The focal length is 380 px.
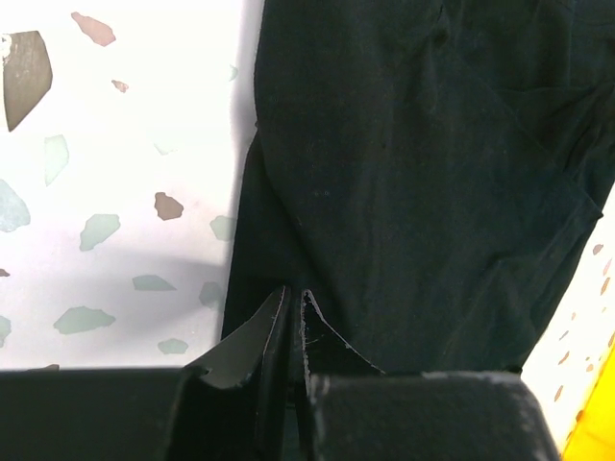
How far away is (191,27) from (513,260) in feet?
0.73

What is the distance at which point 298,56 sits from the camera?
13.0cm

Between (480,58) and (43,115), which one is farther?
(480,58)

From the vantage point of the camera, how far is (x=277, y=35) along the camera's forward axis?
0.12 meters

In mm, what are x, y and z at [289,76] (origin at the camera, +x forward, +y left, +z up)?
(131, 8, 55)

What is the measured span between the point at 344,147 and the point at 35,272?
4.45 inches

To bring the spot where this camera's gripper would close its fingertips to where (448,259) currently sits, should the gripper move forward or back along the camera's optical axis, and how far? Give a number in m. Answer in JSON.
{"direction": "forward", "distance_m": 0.059}

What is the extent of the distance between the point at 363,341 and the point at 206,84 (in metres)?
0.14

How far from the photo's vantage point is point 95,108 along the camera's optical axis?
0.11 metres

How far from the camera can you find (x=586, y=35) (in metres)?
0.22

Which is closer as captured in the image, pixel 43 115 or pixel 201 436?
pixel 201 436

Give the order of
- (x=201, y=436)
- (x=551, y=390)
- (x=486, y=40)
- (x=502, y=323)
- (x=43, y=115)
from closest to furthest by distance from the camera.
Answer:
(x=201, y=436)
(x=43, y=115)
(x=486, y=40)
(x=502, y=323)
(x=551, y=390)

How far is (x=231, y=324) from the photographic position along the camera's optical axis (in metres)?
0.15

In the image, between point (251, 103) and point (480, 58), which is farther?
point (480, 58)

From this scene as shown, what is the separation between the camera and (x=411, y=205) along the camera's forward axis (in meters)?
0.18

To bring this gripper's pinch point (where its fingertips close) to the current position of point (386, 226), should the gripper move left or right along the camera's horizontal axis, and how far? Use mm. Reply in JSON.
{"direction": "right", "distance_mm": 42}

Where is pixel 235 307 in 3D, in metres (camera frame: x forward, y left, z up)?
(0.152, 0.032, -0.030)

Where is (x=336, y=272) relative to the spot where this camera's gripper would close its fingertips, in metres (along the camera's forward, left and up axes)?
(0.012, -0.018, 0.008)

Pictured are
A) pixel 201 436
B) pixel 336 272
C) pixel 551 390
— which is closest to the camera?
pixel 201 436

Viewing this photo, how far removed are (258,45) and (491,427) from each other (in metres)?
0.13

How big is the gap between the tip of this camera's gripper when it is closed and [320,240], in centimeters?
2.5

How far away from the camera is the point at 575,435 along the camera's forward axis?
0.44m

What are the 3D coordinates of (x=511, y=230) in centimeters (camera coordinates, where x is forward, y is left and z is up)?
(23.3, -12.4, 0.2)

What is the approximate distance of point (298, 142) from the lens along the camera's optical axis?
13.8 centimetres

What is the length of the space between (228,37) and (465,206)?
0.480ft

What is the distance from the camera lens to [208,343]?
154 millimetres

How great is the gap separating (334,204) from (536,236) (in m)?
0.17
